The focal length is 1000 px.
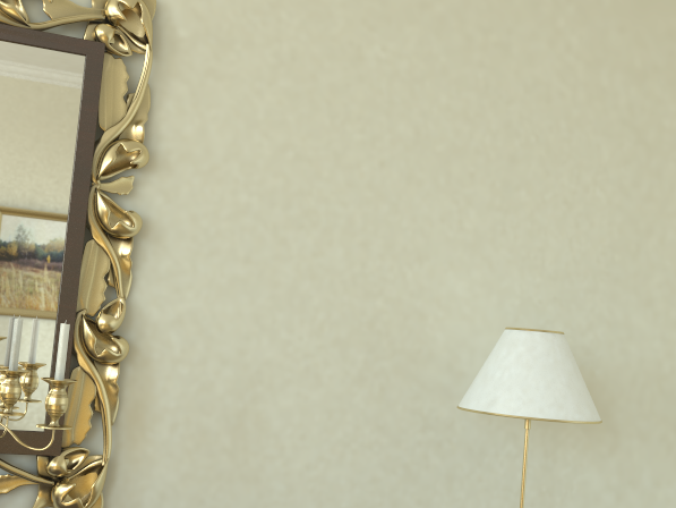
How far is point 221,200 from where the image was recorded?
272cm

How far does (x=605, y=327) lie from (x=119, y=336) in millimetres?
1535

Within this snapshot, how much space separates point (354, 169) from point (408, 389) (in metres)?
0.65

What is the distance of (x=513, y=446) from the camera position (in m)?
3.04

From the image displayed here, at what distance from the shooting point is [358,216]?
287 cm

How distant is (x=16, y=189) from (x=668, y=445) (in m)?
2.16

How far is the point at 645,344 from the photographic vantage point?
3.24 meters

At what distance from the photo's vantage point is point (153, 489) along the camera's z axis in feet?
8.58

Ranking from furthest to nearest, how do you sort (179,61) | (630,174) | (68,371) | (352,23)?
(630,174) > (352,23) > (179,61) > (68,371)

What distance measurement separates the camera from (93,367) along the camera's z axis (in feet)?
8.28

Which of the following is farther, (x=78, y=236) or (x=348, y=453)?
(x=348, y=453)

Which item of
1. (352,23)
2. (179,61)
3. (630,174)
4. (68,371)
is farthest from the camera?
(630,174)

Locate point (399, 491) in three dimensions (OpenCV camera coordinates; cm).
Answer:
(17, 68, 288)

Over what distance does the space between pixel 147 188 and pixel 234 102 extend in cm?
34

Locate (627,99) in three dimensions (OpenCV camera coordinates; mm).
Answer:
(934, -498, 3254)

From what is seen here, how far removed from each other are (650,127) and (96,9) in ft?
5.89

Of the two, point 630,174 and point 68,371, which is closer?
point 68,371

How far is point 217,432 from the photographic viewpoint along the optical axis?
2687 millimetres

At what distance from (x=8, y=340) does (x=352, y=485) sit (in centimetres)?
103

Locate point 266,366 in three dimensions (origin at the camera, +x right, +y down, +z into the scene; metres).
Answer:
(-0.20, 0.31, 2.75)

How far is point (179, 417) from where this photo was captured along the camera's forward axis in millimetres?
2649

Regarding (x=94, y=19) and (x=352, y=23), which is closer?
(x=94, y=19)

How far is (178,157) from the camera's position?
8.78ft
